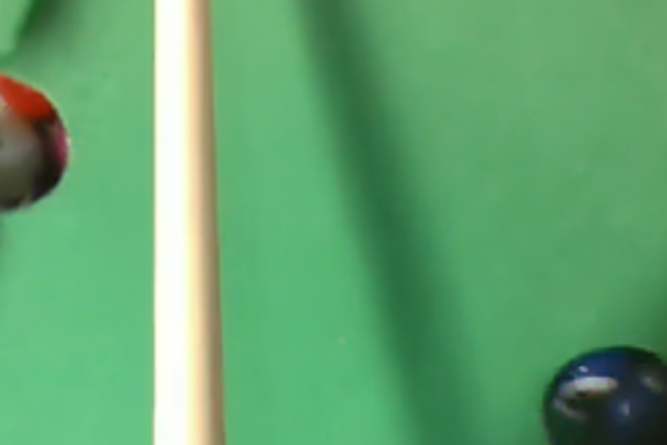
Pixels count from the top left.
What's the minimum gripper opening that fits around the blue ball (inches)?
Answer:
1.3 inches
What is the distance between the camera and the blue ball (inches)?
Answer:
12.1 inches
